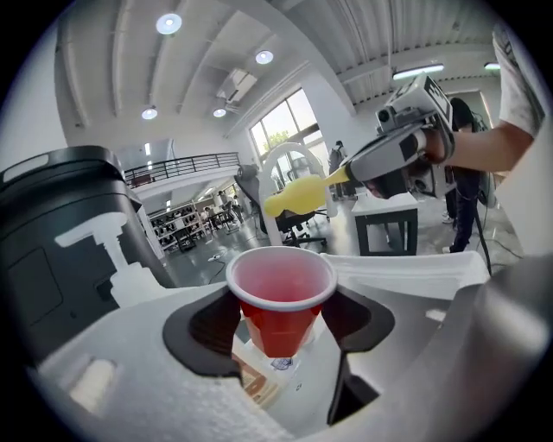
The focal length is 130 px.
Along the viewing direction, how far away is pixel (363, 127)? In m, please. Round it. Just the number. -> 2.9
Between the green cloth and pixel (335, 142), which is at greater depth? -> not in this picture
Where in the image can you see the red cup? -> (281, 293)
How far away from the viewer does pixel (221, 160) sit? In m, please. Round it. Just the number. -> 5.4
